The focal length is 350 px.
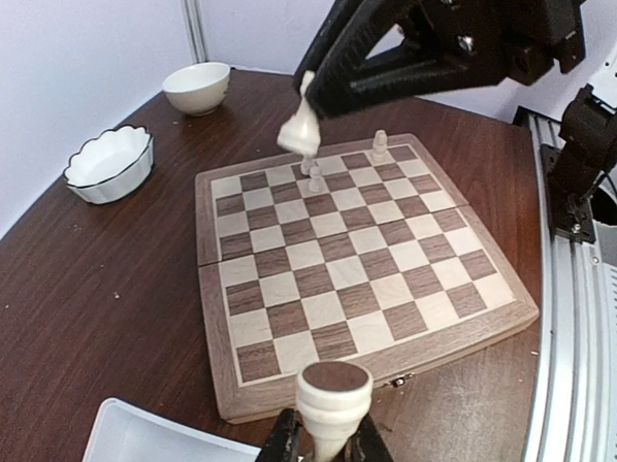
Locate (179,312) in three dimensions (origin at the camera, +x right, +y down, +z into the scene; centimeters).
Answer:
(-12.4, 7.7, 31.0)

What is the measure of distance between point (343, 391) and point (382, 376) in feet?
0.641

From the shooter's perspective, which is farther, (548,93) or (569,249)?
(548,93)

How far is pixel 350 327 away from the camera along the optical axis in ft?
0.880

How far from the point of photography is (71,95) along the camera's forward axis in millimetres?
480

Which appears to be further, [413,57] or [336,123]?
[336,123]

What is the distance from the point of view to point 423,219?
1.113 feet

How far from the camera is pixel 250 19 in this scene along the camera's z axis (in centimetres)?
64.3

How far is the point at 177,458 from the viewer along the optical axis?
0.715 ft

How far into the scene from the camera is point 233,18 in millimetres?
653

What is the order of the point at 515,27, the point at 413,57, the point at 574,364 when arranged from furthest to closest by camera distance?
the point at 574,364
the point at 413,57
the point at 515,27

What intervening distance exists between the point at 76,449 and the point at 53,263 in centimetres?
23.7

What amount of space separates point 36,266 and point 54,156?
0.232m

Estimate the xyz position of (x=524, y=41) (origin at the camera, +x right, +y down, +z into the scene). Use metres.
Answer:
(0.075, -0.068, 0.094)

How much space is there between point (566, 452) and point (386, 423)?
0.550 ft

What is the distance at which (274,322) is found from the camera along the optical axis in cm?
27.4

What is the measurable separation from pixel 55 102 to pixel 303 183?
461 mm

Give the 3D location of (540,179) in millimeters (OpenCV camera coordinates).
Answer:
(325, -75, 411)

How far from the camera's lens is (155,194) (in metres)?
0.424

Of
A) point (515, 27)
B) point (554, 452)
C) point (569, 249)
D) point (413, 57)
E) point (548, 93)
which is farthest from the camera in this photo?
point (548, 93)

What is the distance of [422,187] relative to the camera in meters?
0.370

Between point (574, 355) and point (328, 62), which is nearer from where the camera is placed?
point (328, 62)

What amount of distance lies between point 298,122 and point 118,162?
459mm
